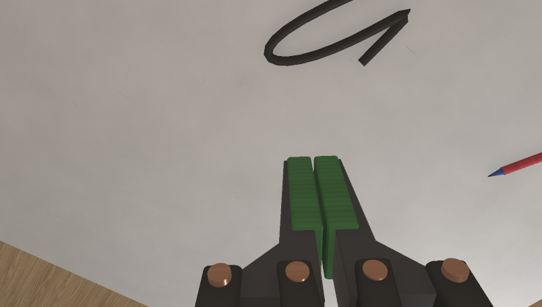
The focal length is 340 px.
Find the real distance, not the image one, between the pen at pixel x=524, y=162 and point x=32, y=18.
approximately 40.4 centimeters

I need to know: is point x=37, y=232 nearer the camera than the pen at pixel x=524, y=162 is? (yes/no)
no

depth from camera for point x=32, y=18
approximately 25.1 centimeters

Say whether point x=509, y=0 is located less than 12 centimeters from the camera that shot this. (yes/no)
no

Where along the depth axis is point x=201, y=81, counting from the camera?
approximately 27.1 centimeters

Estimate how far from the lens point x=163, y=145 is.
approximately 30.0 centimeters

